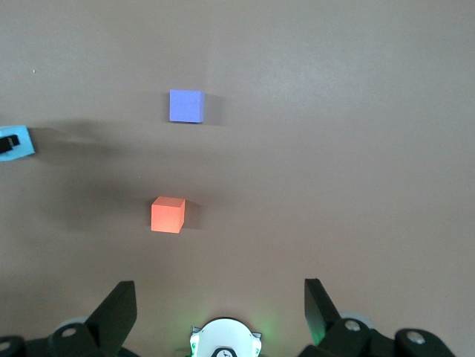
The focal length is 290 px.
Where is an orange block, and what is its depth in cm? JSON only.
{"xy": [167, 208], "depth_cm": 61.5}
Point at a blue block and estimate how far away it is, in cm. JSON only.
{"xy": [187, 103], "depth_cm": 56.2}
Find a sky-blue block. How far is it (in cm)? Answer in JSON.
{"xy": [25, 149], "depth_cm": 60.8}
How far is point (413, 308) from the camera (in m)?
0.725
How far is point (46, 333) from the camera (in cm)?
77.9
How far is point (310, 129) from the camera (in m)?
0.623
